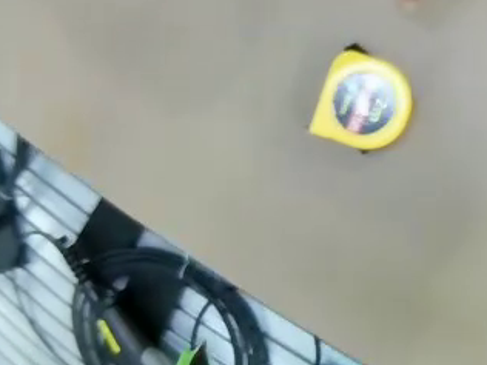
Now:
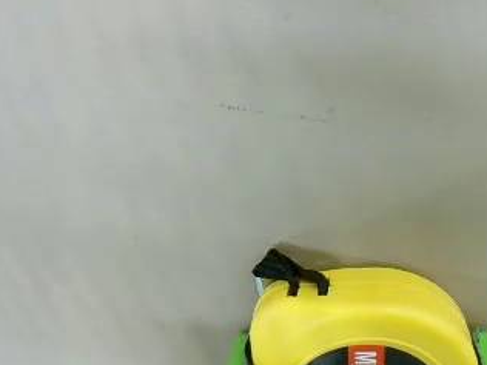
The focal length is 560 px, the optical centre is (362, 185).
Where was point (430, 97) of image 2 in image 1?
[432, 6]
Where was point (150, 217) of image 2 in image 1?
[317, 19]
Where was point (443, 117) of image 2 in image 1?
[434, 14]
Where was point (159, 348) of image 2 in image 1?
[290, 77]
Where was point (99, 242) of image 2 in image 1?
[291, 24]
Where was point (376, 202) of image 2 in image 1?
[402, 37]
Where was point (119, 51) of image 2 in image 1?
out of view
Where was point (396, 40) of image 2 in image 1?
out of view
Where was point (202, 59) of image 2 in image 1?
out of view
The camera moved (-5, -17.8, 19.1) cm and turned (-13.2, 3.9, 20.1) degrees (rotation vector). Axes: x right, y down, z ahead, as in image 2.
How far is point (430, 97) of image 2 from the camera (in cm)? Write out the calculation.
In image 1: (432, 6)
Lens distortion: too large to triangulate
Estimated depth: about 12.7 cm
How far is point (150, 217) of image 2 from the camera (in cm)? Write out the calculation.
In image 1: (317, 19)
Lens distortion: too large to triangulate
Estimated depth: about 13.9 cm
